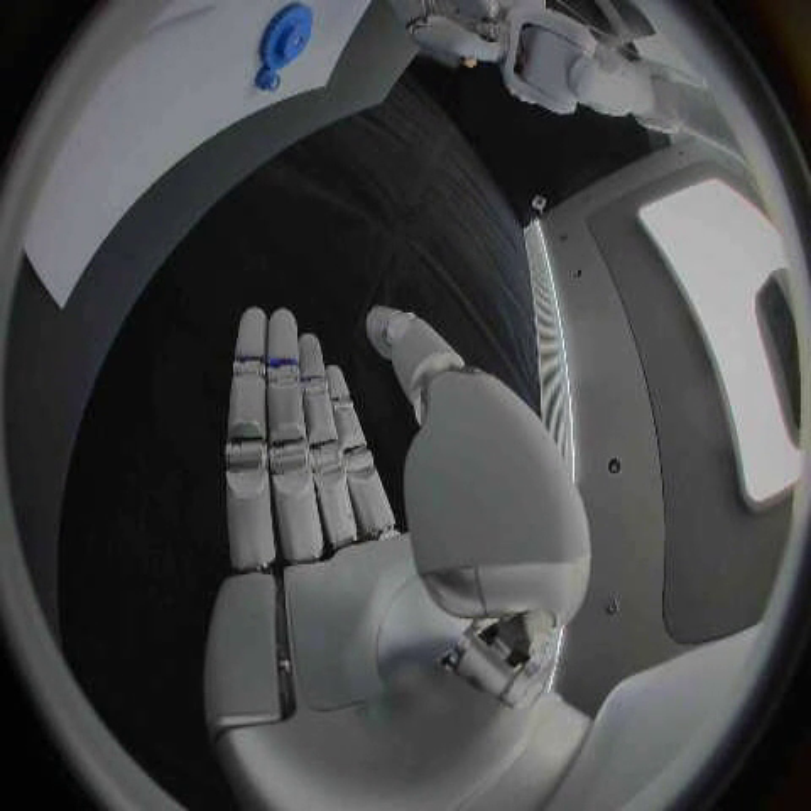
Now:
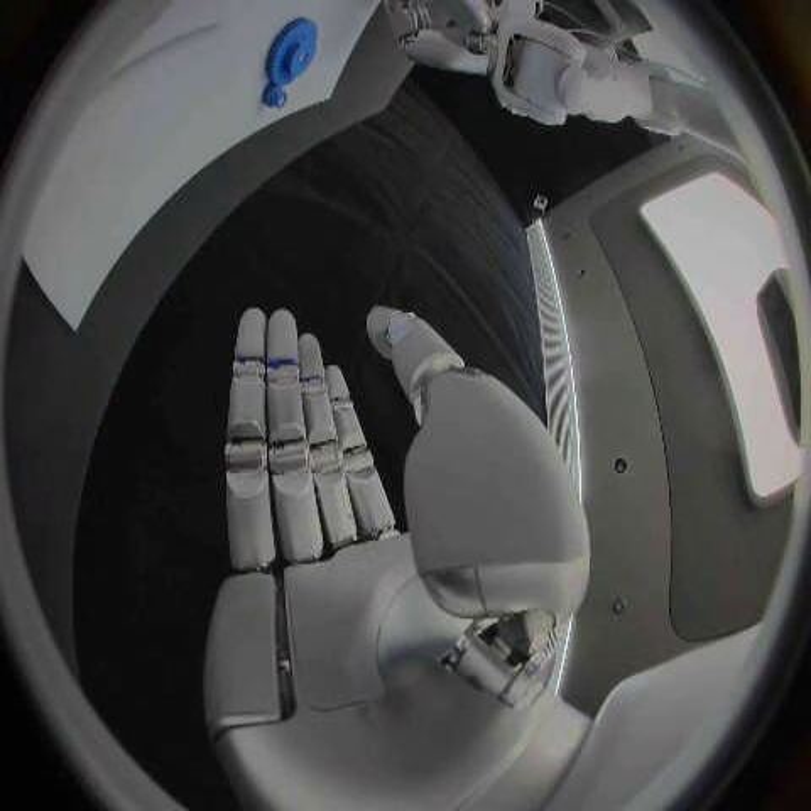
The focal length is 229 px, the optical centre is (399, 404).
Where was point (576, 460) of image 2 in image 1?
[572, 460]
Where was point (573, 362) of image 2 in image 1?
[568, 362]
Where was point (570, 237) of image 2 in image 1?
[567, 238]
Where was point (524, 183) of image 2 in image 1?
[523, 183]
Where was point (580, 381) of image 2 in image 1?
[575, 381]
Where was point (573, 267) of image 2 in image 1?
[570, 269]
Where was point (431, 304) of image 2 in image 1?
[430, 303]
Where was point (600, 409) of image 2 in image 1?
[596, 410]
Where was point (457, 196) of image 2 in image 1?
[454, 194]
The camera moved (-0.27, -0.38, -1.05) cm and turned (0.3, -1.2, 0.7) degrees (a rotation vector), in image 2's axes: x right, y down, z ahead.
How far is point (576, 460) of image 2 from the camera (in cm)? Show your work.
Match in image 1: (572, 460)
Lens distortion: too large to triangulate
Depth by eye ≈ 119.6 cm
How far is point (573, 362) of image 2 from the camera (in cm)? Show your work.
Match in image 1: (568, 362)
Lens distortion: too large to triangulate
Depth by eye ≈ 141.1 cm
